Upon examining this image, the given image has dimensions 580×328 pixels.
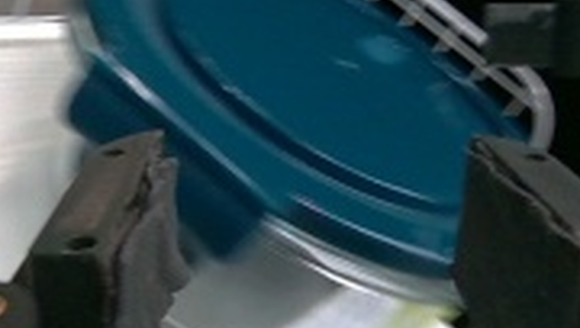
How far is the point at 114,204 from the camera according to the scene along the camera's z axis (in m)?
0.084

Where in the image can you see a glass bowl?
(278,303)

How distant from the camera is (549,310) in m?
0.083

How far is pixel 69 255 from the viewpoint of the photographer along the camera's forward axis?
7.3 centimetres

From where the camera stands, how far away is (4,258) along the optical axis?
0.593 ft

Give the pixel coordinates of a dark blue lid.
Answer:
(294,98)
